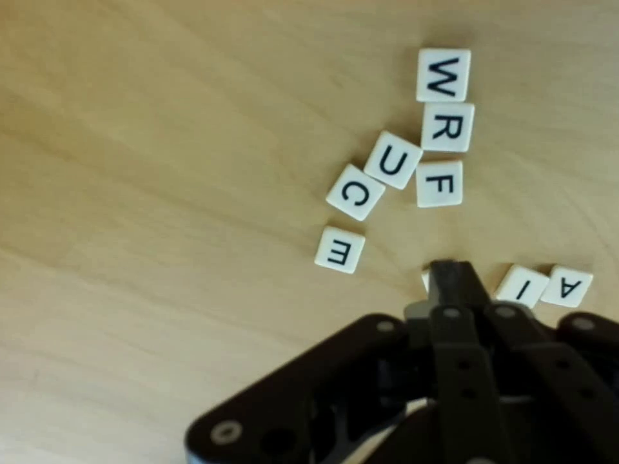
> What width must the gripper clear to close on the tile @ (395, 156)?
1.9 centimetres.
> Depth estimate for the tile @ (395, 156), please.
18.8 centimetres.
